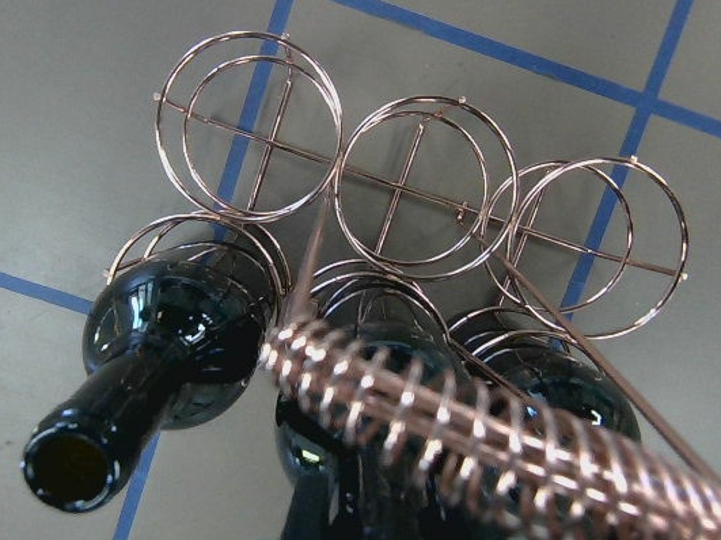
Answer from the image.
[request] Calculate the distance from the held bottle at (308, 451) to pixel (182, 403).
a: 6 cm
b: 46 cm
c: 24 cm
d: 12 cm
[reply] a
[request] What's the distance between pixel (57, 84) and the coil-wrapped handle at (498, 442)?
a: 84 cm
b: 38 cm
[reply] b
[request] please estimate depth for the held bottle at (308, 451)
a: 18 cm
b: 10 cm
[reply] a
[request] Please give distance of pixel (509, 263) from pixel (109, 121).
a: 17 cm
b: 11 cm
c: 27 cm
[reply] c
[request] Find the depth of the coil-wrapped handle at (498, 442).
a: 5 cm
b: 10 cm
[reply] b
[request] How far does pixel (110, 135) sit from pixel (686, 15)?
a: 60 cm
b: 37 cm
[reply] b
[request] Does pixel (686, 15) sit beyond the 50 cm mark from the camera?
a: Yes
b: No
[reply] b
